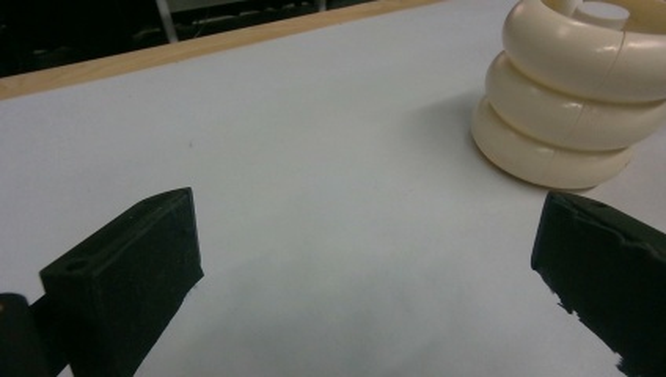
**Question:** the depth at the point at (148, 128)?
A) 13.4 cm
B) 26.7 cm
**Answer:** B) 26.7 cm

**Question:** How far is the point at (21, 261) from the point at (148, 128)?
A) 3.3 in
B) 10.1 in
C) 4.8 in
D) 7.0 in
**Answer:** C) 4.8 in

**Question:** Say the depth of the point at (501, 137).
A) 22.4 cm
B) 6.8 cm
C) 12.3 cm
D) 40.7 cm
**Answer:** A) 22.4 cm

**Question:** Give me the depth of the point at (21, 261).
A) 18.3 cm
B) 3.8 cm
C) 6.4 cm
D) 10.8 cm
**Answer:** A) 18.3 cm

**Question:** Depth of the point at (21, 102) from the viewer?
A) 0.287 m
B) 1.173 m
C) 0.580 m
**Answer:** A) 0.287 m

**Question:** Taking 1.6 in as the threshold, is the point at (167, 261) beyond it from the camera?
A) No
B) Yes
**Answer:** B) Yes

